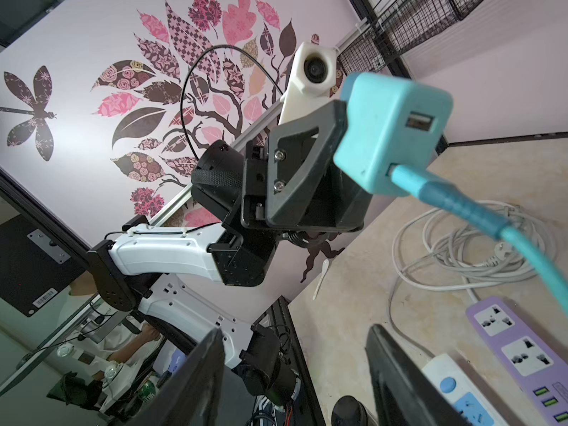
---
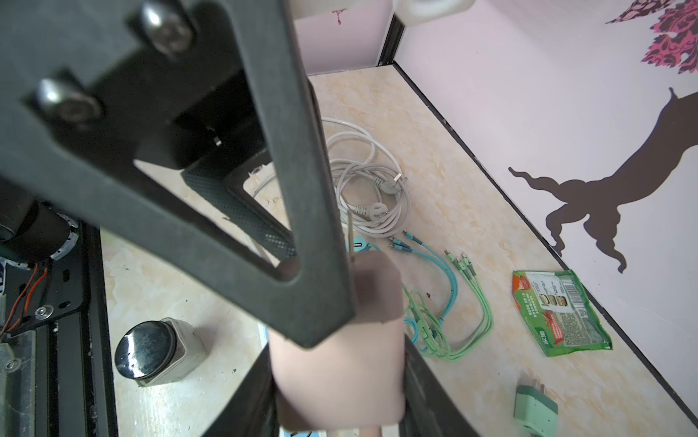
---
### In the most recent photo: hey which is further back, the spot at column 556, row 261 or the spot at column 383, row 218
spot at column 556, row 261

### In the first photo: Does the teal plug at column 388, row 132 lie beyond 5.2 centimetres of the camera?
yes

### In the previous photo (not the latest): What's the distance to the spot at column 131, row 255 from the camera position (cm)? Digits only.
36.1

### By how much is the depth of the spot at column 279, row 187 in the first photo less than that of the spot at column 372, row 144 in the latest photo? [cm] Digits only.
35.7

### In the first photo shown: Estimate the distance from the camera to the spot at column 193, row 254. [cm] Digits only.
31.5

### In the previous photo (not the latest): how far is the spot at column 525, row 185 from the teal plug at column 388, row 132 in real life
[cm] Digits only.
57.7

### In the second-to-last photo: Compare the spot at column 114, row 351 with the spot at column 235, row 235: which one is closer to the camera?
spot at column 235, row 235

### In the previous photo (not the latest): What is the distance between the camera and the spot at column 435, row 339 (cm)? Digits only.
37.7

